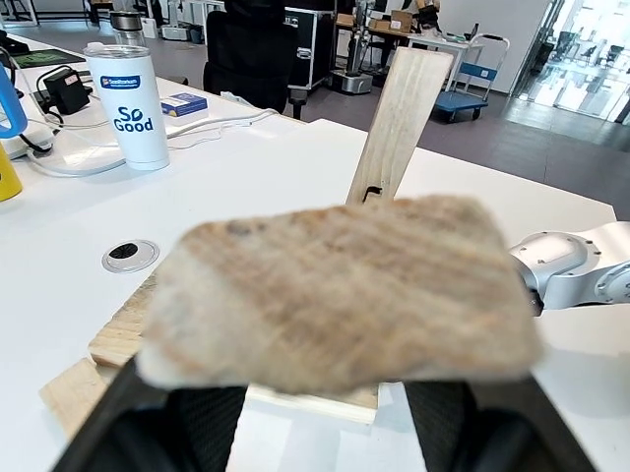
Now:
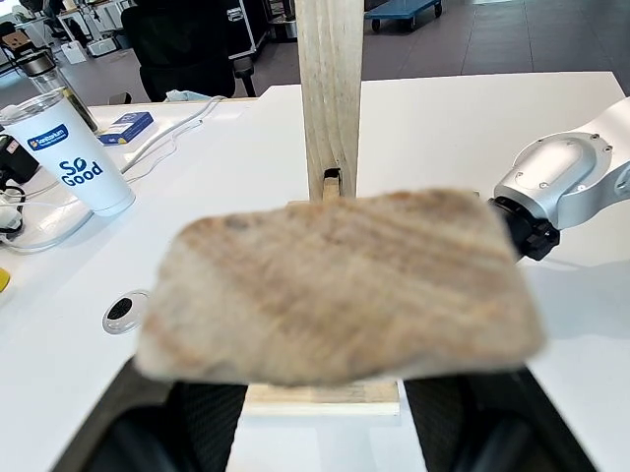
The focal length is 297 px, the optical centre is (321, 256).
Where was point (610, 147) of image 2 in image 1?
[599, 253]
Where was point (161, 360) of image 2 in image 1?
on the gripper
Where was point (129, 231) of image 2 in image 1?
[154, 189]
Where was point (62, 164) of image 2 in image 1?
[121, 109]
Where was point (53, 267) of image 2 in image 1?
[70, 195]
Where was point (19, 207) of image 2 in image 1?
[55, 131]
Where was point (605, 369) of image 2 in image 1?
hidden
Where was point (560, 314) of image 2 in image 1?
hidden
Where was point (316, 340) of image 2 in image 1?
moved
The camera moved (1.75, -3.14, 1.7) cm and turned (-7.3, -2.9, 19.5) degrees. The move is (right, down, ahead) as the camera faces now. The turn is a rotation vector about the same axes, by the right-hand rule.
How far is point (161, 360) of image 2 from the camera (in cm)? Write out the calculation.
Match in image 1: it moves with the camera, so can't triangulate
Estimated depth ≈ 5.6 cm
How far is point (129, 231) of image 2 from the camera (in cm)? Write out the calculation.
Match in image 1: (154, 189)
Lens distortion: small
Without the rotation = (154, 189) rotated by (7.3, 2.9, -19.5) degrees = (150, 209)
Disparity in y = 209 - 231 = -22 px
Pixels from centre = 209 - 256 = -47 px
Depth = (focal length · move down - pixels from centre · move ahead) / disparity = (297 · (-3.14) - (-47) · 1.7) / (-22) = (-932.58 - (-79.9)) / (-22) = -852.68 / (-22) = 38.8 cm
